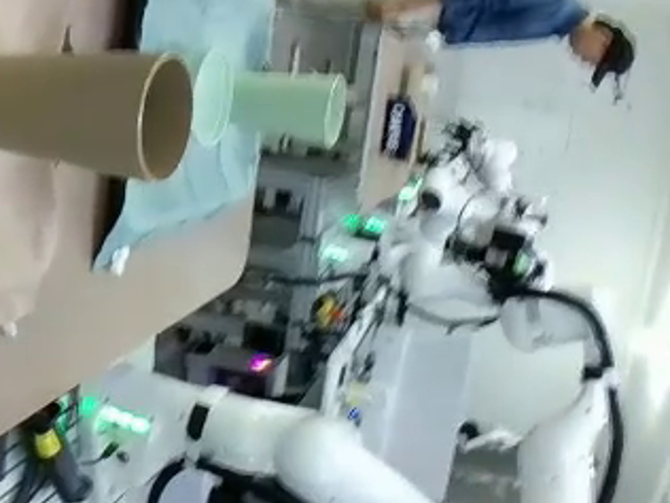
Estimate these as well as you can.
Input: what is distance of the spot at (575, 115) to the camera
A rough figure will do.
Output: It's 491 centimeters away.
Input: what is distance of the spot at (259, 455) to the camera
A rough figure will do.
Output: It's 105 centimeters away.
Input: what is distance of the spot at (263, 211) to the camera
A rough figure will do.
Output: It's 328 centimeters away.
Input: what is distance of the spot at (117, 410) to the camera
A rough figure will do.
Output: It's 109 centimeters away.
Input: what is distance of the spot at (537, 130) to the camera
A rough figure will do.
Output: It's 501 centimeters away.
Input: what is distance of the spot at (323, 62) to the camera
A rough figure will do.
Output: It's 464 centimeters away.
